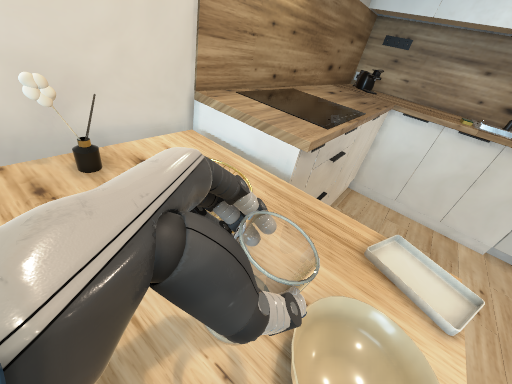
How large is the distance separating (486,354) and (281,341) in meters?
1.616

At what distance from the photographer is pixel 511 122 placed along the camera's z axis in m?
1.922

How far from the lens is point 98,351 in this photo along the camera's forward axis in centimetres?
6.9

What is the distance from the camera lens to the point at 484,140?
1704 millimetres

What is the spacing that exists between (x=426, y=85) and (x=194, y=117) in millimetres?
2353

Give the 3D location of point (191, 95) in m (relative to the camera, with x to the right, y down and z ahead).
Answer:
(-0.294, -0.440, 1.053)

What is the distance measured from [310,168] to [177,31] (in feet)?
2.477

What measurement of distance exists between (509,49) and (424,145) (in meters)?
0.977

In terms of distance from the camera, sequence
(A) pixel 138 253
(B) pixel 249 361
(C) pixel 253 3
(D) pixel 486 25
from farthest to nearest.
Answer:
(D) pixel 486 25 > (C) pixel 253 3 > (B) pixel 249 361 > (A) pixel 138 253

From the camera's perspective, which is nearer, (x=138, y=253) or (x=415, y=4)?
(x=138, y=253)

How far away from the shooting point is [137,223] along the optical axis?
0.087m

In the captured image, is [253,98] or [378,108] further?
[378,108]

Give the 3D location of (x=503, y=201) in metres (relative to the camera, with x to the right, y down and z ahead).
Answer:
(1.903, 0.073, 1.777)

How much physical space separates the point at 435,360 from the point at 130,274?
22.11 inches

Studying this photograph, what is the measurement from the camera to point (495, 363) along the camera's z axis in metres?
1.223

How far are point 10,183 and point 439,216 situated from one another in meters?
2.709

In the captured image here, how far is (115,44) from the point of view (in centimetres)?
73.7

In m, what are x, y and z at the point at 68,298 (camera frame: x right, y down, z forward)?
(-0.050, 0.028, 0.062)

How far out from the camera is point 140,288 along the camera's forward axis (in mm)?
83

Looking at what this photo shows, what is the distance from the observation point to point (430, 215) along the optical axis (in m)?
2.110

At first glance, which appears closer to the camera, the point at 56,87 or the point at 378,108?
the point at 56,87

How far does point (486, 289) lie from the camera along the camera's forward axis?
1657 millimetres

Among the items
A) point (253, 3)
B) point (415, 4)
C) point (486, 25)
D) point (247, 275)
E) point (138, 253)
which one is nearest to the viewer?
point (138, 253)
